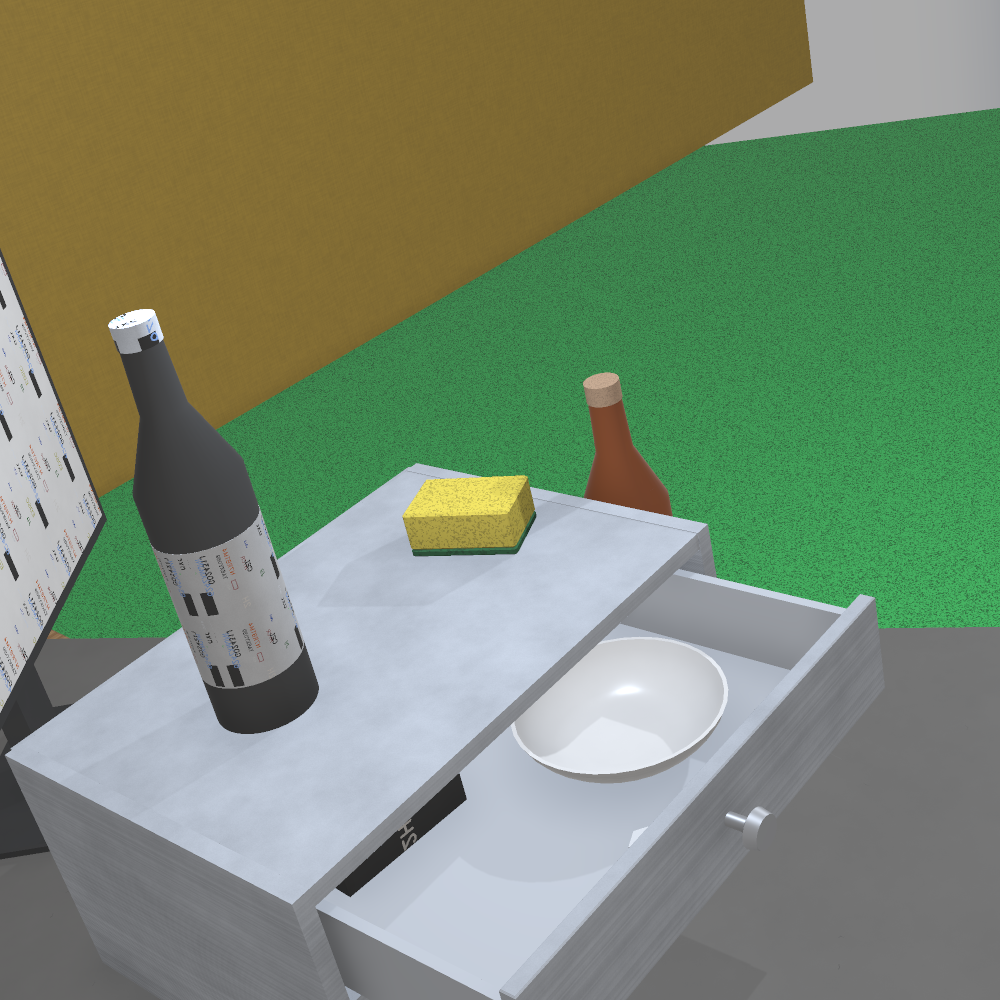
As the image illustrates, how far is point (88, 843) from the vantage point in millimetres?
1043

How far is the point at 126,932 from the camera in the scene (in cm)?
108.9

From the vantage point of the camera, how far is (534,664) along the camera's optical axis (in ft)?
3.359

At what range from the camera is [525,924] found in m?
0.942

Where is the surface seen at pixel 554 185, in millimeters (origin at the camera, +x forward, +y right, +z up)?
(4893, 183, 1054)

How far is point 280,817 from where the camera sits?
0.936 m

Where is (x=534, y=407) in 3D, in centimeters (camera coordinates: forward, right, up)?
(375.5, 8.9, 23.8)

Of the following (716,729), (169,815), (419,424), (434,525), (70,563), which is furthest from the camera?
(419,424)

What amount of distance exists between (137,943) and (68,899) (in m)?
0.185

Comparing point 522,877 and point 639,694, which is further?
point 639,694

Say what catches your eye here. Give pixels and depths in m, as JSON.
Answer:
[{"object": "bottle", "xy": [212, 546], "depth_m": 0.952}]

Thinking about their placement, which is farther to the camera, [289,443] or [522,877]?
[289,443]

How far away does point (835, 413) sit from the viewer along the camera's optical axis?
3376 mm

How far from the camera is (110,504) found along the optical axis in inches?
149.19

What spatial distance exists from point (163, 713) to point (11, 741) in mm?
351

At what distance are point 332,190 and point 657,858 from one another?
356.9 centimetres

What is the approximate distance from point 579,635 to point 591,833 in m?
0.138

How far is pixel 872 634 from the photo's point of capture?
104.3 centimetres
